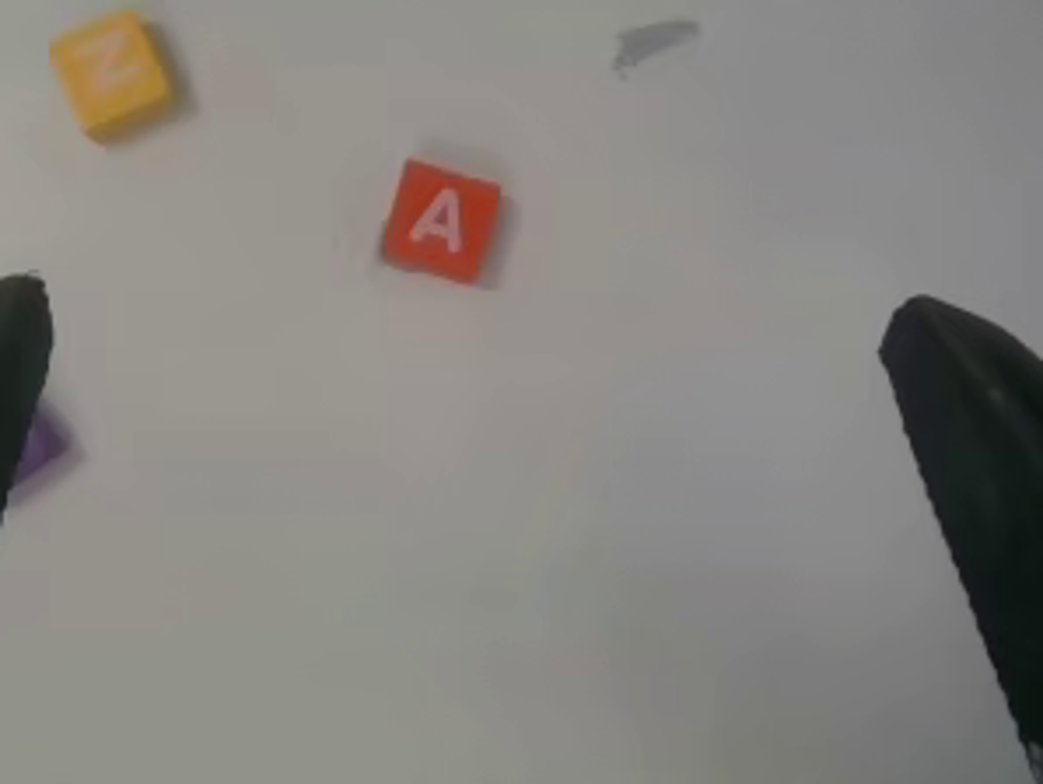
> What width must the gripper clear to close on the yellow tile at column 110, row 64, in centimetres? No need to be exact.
3cm
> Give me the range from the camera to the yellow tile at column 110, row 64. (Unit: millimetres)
337mm
